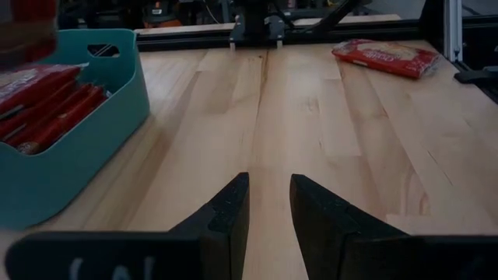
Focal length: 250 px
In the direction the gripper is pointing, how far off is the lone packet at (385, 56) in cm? 38.1 cm forward.
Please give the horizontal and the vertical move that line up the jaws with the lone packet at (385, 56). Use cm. Move 23.1 cm right and 4.8 cm up to align with the lone packet at (385, 56).
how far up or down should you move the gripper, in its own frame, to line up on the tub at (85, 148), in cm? For the arm to point straight at the tub at (85, 148), its up/down shift in the gripper's own frame is 4.6 cm down.
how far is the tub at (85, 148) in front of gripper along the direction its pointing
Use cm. 16.3 cm in the pointing direction.
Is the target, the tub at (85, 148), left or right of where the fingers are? Confirmed: left.
